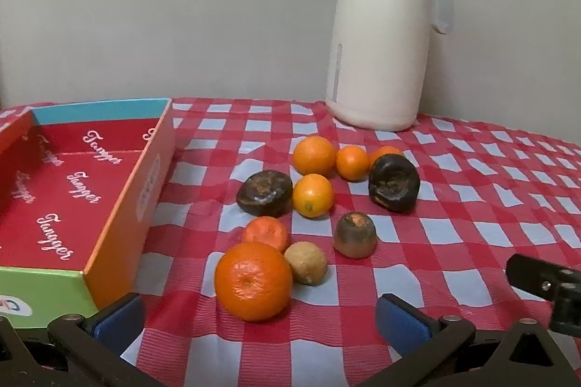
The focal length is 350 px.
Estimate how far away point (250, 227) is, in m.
0.22
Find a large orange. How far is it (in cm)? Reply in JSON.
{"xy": [252, 273], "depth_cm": 17.2}
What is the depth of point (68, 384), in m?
0.06
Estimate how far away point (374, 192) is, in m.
0.27
